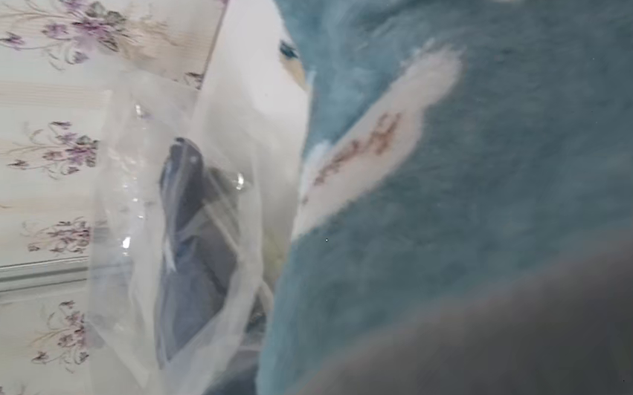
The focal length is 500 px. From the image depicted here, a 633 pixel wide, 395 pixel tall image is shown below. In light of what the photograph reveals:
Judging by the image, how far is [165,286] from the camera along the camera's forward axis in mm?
449

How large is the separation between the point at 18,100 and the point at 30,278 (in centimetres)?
42.7

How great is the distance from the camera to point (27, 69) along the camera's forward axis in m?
0.551

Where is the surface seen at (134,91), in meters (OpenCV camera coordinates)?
(-0.227, -0.123, 0.612)

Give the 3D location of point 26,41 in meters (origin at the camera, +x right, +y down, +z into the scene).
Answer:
(-0.311, -0.156, 0.522)

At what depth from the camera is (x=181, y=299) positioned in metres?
0.421

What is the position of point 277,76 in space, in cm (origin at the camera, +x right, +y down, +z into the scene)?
(-3.3, -9.7, 42.4)

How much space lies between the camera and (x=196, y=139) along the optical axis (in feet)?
1.804

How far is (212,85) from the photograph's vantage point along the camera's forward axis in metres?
0.554

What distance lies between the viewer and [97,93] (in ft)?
2.011

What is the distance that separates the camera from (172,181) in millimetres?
478

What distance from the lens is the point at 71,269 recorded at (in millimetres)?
935

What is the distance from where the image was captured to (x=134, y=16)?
0.539 metres
